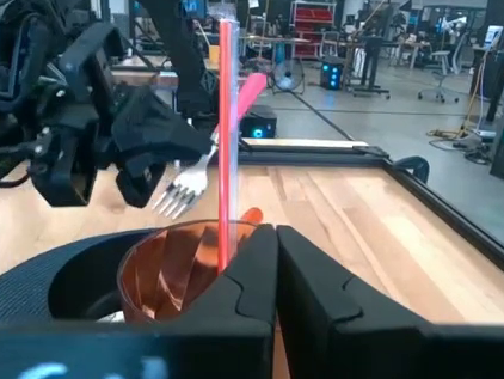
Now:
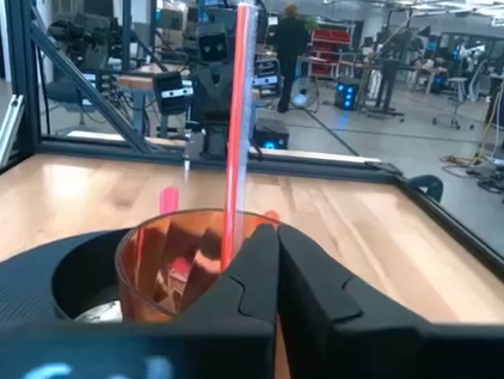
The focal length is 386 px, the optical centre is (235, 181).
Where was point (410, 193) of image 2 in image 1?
[397, 175]
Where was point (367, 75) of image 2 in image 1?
[351, 54]
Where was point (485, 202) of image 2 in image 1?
[472, 174]
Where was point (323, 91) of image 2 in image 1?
[307, 72]
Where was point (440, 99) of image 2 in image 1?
[424, 74]
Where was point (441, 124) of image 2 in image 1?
[426, 99]
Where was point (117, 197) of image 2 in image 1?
[110, 201]
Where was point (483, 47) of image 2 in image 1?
[464, 18]
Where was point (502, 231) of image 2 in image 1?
[489, 201]
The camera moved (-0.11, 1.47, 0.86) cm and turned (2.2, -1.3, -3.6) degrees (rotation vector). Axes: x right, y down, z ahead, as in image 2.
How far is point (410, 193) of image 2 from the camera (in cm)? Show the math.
Match in image 1: (397, 175)
Lens distortion: small
With the camera's turn undone = (397, 175) rotated by (-2.2, 1.3, 3.6) degrees = (407, 200)
Parallax in y = 200 - 193 = 7 px, too small to triangulate
Estimated depth ~ 70.6 cm
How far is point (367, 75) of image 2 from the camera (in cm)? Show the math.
Match in image 1: (351, 54)
Lens distortion: small
With the camera's turn undone = (351, 54) rotated by (-2.2, 1.3, 3.6) degrees = (366, 77)
Parallax in y = 77 - 75 = 2 px, too small to triangulate
Estimated depth ~ 448.7 cm
